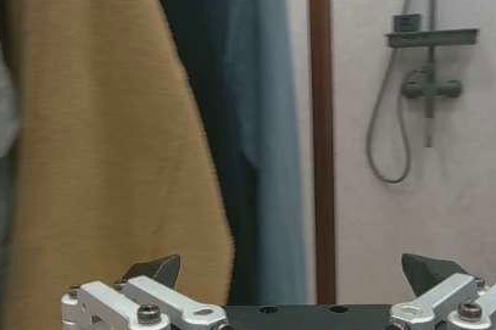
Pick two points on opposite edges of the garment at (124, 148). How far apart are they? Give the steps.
Real size ~ 13.2 cm
Opposite edges: (20, 147), (208, 149)
Apparent size = sqrt((208 - 20)**2 + (149 - 147)**2) = 188 px
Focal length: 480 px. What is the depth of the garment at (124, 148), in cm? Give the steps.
Distance from the camera = focal length * real size / apparent size = 480 * 13.2 / 188 = 33.7 cm
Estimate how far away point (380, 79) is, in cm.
167.4
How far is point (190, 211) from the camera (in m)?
0.367
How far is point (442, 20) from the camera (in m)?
1.578
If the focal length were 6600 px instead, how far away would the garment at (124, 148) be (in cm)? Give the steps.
Distance from the camera = focal length * real size / apparent size = 6600 * 13.2 / 188 = 463.4 cm
